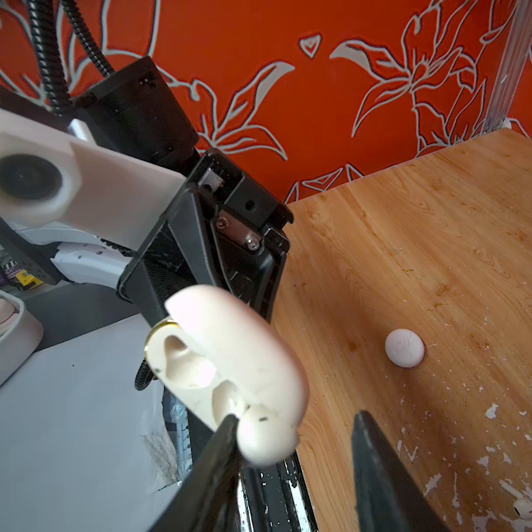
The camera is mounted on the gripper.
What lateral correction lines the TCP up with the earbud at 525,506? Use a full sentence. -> The left-right offset of the earbud at 525,506 with respect to the end effector is 0.222 m to the right.
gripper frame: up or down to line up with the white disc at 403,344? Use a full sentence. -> In the gripper's own frame, the vertical direction toward the white disc at 403,344 is down.
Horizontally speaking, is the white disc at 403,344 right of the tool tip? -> Yes
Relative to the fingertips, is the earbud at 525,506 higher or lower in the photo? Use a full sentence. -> The earbud at 525,506 is lower in the photo.
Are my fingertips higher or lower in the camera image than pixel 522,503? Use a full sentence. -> In the camera image, the fingertips appear higher than pixel 522,503.
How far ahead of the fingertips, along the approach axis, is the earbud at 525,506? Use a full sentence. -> The gripper's remaining advance to be level with the earbud at 525,506 is 0.092 m.
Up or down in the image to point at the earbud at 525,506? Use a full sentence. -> In the gripper's camera frame, the direction toward the earbud at 525,506 is down.
